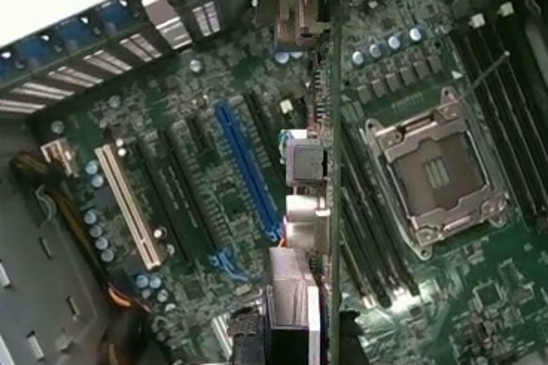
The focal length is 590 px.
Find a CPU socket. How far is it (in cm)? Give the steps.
Position in the image: (443, 188)
Endpoints: (415, 117), (461, 230)
Span in the image = √((461 - 415)² + (230 - 117)²) = 122 px
True span ≈ 8.3 cm
Depth = focal length · true span / span in the image = 590 · 8.3 / 122 = 40.1 cm
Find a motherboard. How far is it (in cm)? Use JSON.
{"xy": [468, 273], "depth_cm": 40.1}
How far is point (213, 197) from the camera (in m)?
0.40
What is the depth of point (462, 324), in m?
0.40
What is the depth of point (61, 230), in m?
0.37
